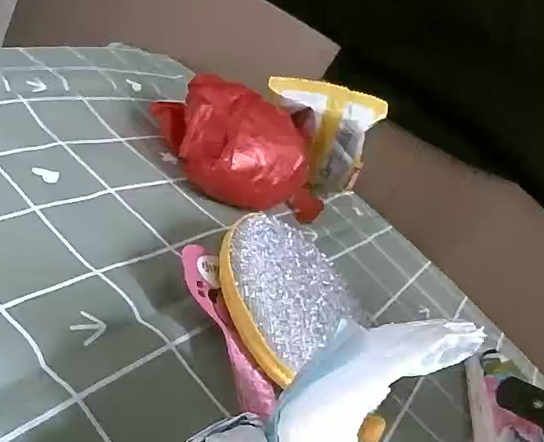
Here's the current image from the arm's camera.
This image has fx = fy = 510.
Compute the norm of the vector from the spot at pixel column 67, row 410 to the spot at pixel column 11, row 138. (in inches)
6.7
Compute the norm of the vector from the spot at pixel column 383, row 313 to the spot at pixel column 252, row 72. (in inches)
11.9
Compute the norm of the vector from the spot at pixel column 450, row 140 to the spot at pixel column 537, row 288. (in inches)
5.9
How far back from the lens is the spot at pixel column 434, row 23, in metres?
0.405
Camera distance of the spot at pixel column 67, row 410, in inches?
5.6
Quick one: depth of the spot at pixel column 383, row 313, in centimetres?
31.6
